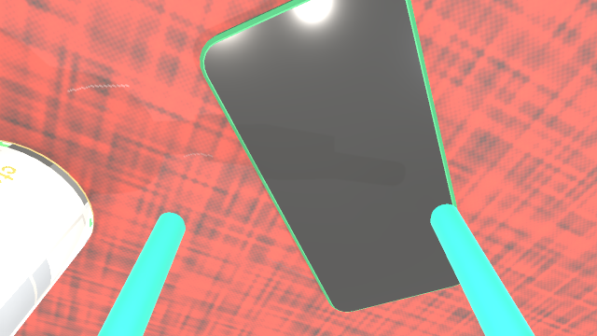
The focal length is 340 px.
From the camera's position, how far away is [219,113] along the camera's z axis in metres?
0.137

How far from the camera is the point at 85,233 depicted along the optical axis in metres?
0.155

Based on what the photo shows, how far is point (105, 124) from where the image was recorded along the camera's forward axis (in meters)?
0.141

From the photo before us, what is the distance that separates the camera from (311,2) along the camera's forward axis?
0.109 metres

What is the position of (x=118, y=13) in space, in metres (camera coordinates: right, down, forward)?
(-0.062, -0.054, 0.119)

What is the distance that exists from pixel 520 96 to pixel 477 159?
0.029 meters

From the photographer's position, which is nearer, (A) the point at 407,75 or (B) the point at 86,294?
(A) the point at 407,75

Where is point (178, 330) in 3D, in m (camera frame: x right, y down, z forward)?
(-0.073, 0.099, 0.210)

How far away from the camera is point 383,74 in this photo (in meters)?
0.120

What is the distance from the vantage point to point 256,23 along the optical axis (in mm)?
113

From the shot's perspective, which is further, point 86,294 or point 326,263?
point 86,294

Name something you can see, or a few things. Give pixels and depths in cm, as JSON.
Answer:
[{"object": "phone", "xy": [341, 141], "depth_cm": 13.4}]

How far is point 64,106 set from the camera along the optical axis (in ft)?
0.449

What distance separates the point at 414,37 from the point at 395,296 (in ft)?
0.421

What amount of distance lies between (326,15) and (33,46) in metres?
0.107

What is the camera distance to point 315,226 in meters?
0.156

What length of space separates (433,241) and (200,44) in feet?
0.429
